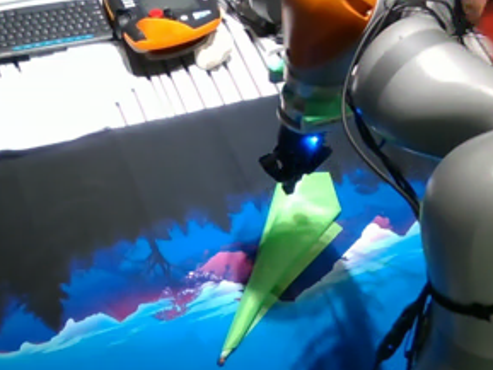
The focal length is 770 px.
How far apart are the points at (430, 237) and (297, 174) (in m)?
0.534
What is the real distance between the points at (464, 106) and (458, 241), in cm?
17.7
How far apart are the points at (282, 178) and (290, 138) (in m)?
0.099
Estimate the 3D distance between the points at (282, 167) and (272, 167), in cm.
4.9
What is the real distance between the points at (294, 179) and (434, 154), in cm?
43.9
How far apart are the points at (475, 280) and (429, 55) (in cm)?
26.5
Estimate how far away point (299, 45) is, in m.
1.056
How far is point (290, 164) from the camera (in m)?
1.270
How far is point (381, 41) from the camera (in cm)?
90.8
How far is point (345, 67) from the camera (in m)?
1.078
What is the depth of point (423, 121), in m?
0.871
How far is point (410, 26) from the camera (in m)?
0.903
